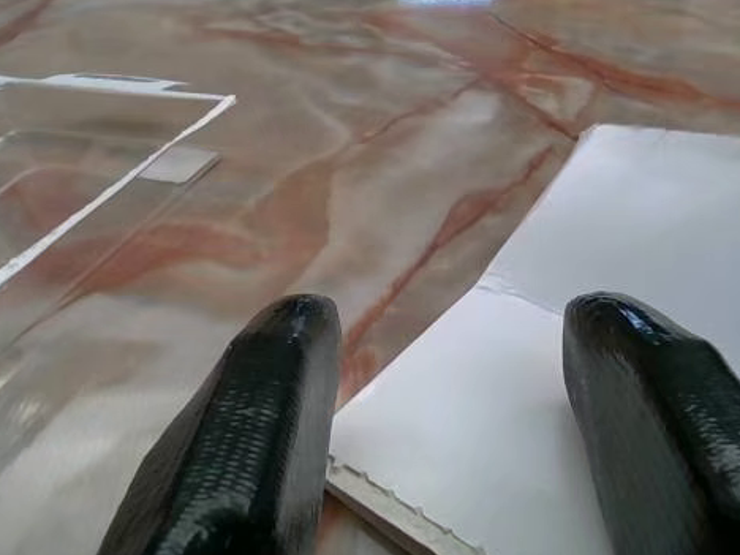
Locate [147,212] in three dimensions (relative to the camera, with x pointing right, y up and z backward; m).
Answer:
(-0.063, 0.018, -0.183)

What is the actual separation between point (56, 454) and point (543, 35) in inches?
10.67

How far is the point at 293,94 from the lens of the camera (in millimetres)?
251

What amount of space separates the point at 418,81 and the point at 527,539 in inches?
7.89

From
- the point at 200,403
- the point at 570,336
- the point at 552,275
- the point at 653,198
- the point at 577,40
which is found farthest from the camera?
the point at 577,40

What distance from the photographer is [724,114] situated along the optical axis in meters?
0.215

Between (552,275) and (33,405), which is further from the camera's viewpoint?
(552,275)

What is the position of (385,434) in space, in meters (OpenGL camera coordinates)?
(0.003, -0.027, -0.111)

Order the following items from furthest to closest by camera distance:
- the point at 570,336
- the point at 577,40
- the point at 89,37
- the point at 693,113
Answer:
the point at 89,37 > the point at 577,40 > the point at 693,113 > the point at 570,336

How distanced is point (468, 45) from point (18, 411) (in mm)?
239

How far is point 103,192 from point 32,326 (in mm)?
62

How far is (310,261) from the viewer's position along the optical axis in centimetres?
15.9

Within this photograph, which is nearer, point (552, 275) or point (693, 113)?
point (552, 275)

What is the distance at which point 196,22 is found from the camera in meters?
0.346

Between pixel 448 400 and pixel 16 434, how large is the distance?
0.259 ft

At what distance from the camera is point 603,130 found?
205 millimetres

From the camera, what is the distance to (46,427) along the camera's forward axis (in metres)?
0.121

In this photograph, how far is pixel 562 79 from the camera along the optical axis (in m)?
0.249

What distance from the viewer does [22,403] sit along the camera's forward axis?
0.126 meters

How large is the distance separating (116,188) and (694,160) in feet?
0.575

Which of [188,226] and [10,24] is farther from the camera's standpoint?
[10,24]

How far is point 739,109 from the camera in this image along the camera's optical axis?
21.9 centimetres

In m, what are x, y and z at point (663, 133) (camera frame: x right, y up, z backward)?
(0.097, 0.048, -0.205)
